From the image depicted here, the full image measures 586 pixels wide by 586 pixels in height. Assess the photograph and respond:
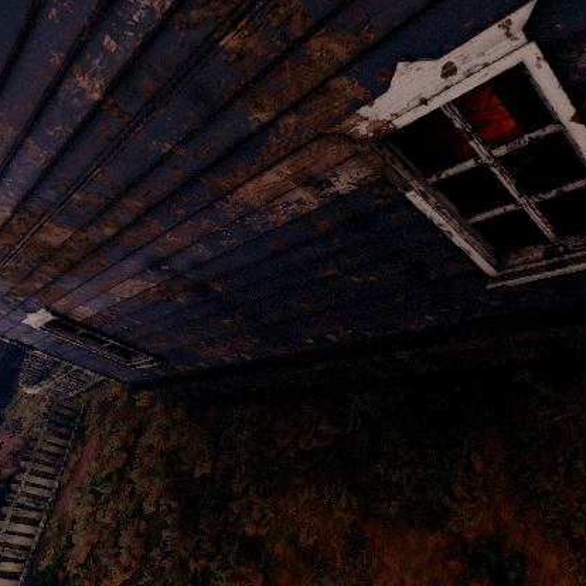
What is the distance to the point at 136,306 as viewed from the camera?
17.0 ft

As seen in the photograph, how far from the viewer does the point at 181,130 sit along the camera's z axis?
8.27 feet

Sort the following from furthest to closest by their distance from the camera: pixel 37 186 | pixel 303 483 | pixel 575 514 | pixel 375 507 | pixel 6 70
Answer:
pixel 303 483 → pixel 375 507 → pixel 575 514 → pixel 37 186 → pixel 6 70

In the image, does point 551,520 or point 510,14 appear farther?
point 551,520

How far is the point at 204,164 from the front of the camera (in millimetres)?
2739

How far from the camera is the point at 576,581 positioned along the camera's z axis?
3.54 m

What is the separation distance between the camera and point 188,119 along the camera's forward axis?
7.97 feet

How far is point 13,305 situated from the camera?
6122 millimetres

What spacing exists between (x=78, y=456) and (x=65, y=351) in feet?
18.6

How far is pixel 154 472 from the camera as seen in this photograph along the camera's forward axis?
905 cm

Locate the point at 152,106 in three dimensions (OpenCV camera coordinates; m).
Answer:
(-0.75, -1.02, 2.44)

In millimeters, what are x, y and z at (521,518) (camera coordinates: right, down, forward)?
(2034, 1963, 4048)

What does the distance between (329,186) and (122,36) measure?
1.28m

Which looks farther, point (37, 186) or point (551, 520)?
point (551, 520)

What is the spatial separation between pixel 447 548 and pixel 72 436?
438 inches

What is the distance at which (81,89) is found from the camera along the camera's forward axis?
2.45 metres

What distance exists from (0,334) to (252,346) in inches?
182

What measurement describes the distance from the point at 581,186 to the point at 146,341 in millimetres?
5415

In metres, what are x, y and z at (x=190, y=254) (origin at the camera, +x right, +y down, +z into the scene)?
(-0.83, -0.35, 3.82)

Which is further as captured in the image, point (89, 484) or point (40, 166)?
point (89, 484)

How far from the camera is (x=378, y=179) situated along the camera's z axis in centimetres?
249

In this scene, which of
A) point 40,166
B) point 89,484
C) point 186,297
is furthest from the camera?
point 89,484

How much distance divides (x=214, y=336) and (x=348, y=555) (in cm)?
287
